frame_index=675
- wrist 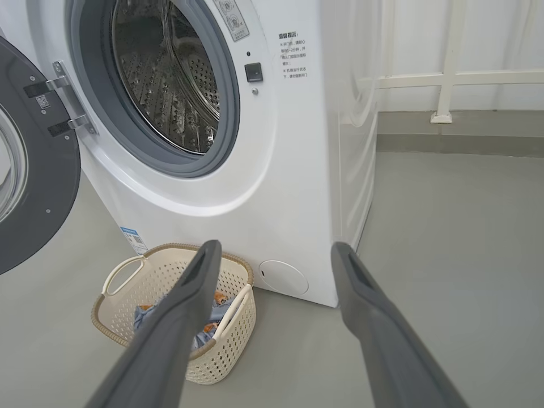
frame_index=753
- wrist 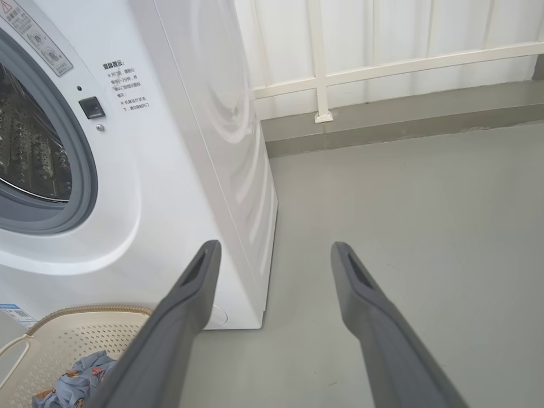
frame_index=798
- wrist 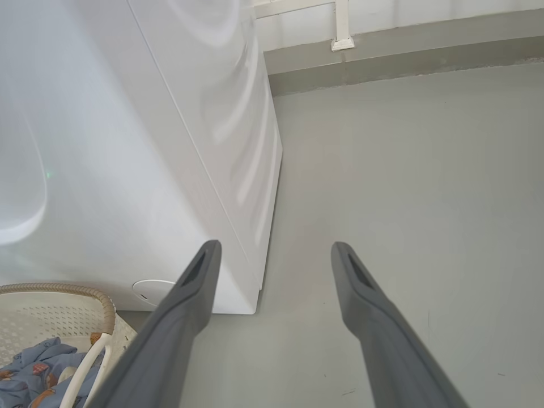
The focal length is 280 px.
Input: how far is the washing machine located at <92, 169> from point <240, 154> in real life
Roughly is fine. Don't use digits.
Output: one hundred eighty-nine millimetres
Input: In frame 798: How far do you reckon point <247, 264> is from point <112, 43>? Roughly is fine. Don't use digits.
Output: two hundred eighty-five millimetres
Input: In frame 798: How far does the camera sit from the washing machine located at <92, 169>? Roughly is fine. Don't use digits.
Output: two hundred fifteen millimetres
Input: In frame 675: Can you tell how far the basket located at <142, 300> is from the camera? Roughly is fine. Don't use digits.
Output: five hundred ninety-nine millimetres
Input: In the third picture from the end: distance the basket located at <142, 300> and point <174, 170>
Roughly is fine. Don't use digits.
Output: two hundred ninety-seven millimetres
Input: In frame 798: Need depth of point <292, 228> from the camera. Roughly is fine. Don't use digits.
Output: five hundred twenty-three millimetres
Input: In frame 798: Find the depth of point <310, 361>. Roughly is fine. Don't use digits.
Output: three hundred sixty-three millimetres
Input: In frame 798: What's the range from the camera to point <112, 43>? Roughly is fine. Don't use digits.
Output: one hundred sixty-one millimetres
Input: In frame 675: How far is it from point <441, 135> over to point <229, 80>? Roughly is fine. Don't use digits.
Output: eight hundred seventy-six millimetres
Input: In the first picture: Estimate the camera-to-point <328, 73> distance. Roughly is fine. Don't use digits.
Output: three hundred eighteen millimetres
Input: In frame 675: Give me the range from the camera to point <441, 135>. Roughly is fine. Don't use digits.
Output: nine hundred sixty-seven millimetres
